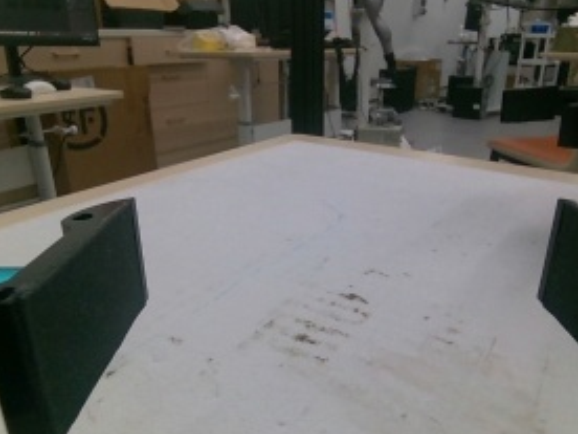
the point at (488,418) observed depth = 170 millimetres
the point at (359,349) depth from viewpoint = 210 millimetres
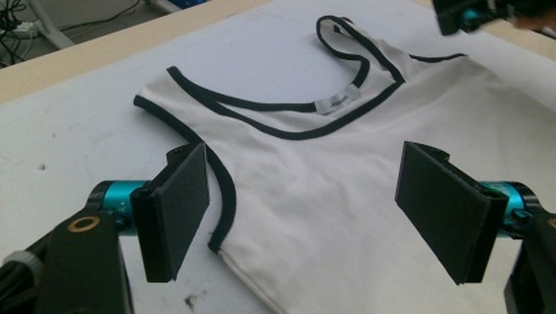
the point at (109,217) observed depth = 69 millimetres
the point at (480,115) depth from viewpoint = 286 millimetres
